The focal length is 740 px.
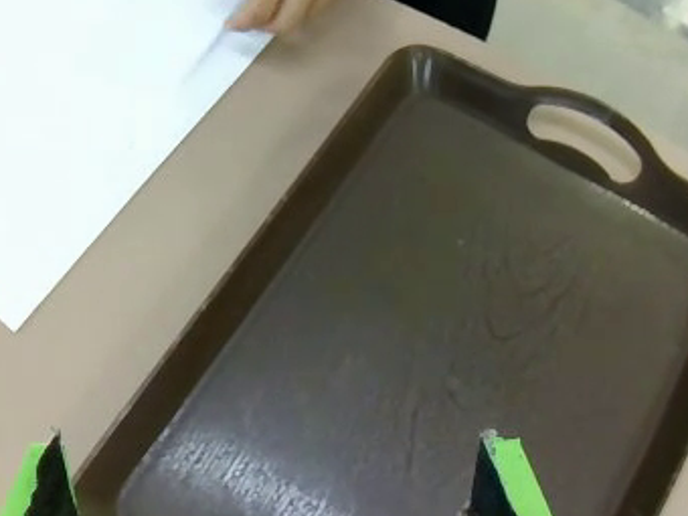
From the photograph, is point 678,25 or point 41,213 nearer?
point 41,213

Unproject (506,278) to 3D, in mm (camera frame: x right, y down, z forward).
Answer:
(98, 12, 437)

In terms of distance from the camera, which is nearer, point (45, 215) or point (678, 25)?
point (45, 215)

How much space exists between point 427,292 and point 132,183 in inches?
8.54

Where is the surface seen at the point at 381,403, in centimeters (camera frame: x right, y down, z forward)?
(2.3, 8.3, 41.9)

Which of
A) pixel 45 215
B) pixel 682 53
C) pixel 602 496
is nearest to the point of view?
pixel 602 496

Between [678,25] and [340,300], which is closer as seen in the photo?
[340,300]

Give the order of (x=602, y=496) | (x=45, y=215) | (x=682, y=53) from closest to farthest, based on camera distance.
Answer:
(x=602, y=496), (x=45, y=215), (x=682, y=53)

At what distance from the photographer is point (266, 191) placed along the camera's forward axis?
480mm

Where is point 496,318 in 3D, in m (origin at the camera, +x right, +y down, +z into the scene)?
(0.091, 0.036, 0.429)

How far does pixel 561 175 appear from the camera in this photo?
0.458 m

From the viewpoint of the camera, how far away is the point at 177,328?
1.476 feet

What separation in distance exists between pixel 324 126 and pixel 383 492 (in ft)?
0.791

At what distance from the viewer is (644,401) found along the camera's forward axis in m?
0.395

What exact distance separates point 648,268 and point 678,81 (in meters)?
1.149

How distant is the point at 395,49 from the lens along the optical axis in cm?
48.5

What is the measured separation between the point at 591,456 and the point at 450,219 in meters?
0.166

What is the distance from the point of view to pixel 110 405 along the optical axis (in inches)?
17.24

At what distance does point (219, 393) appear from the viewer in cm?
43.3

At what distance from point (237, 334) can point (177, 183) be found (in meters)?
0.119

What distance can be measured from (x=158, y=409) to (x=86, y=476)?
0.061 meters

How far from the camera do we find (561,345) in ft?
1.360

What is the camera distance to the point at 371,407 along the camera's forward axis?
1.374 feet
